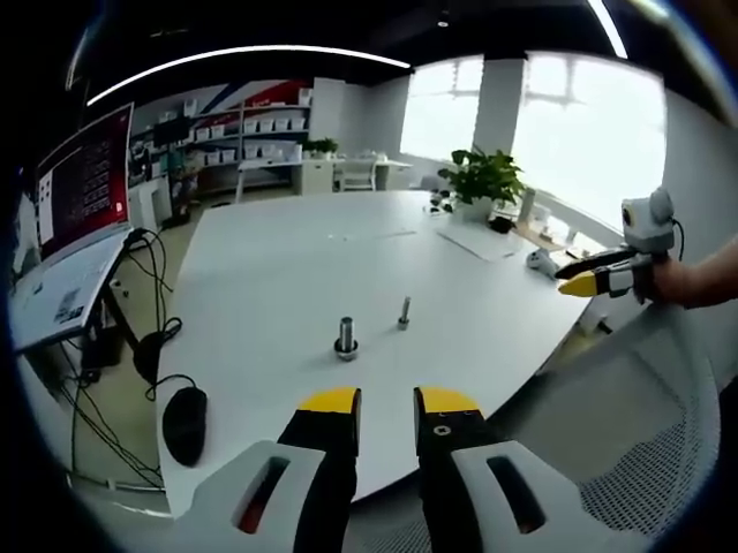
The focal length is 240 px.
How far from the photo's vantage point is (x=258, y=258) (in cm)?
56.4

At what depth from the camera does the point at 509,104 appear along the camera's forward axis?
222.1 centimetres

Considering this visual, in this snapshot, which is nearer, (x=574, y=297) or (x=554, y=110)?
(x=574, y=297)

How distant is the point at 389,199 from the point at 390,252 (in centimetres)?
60.1

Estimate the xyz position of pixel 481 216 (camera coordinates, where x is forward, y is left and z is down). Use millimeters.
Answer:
(1060, -470, -299)

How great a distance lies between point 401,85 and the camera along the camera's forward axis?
392.7 cm

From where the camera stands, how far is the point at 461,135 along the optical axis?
127.25 inches

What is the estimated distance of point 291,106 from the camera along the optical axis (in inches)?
159.15

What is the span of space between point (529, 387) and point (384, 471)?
0.869ft

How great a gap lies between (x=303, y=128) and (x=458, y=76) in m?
3.40

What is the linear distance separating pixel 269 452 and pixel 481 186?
1138mm

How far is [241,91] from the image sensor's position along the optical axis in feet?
11.17

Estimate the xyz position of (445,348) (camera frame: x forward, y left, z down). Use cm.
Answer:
(38.7, -10.6, 11.6)

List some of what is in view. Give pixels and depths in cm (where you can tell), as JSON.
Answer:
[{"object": "thinner bolt", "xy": [404, 317], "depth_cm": 41.7}, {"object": "thick stud", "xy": [346, 336], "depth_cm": 33.0}, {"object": "mesh chair", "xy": [646, 461]}, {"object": "monitor", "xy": [81, 173]}, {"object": "black mouse", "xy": [185, 419]}]

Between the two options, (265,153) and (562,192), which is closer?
(562,192)

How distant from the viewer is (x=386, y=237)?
2.464 ft

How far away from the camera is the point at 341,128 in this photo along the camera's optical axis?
4860 millimetres

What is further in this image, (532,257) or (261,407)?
(532,257)
